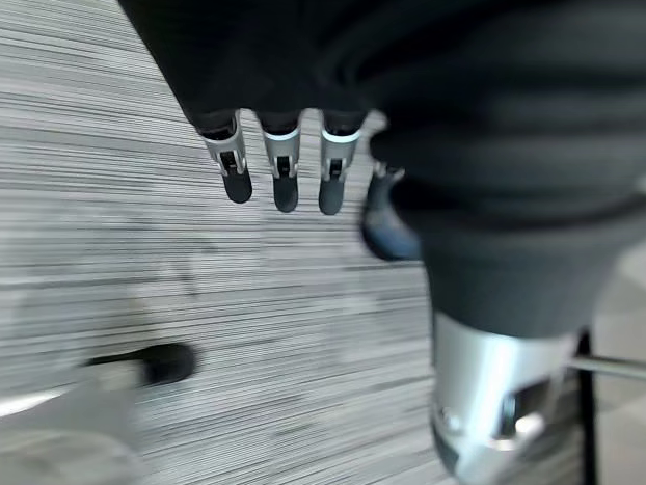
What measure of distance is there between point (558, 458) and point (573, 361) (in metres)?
0.476

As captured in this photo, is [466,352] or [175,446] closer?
[466,352]

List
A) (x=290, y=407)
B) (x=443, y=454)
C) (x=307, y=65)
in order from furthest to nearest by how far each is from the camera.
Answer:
(x=290, y=407) → (x=443, y=454) → (x=307, y=65)

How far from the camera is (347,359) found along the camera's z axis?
682 millimetres

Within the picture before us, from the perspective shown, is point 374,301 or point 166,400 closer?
point 166,400

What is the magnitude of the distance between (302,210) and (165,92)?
30.7cm

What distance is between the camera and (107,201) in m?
0.529

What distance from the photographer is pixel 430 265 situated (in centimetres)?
7.4

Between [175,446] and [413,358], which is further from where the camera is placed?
[413,358]

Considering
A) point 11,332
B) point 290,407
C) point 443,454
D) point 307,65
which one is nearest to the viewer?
point 307,65

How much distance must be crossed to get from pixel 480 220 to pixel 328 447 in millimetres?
728

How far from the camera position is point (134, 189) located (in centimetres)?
54.6

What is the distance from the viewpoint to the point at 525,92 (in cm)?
4.8

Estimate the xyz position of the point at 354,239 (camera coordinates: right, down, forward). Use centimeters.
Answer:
(7.0, -0.6, 71.1)

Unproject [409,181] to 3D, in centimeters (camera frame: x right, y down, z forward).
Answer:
(1.9, -1.4, 7.2)

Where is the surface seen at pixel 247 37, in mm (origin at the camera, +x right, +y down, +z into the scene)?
(-15, -42, 70)

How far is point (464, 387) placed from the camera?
9.1cm

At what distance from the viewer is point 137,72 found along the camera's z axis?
0.566m

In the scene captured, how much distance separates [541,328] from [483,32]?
5.9 cm

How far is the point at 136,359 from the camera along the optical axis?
520mm

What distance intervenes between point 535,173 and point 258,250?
1.933ft

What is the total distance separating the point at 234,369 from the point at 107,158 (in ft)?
1.339

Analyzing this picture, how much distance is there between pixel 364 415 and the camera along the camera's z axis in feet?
2.268
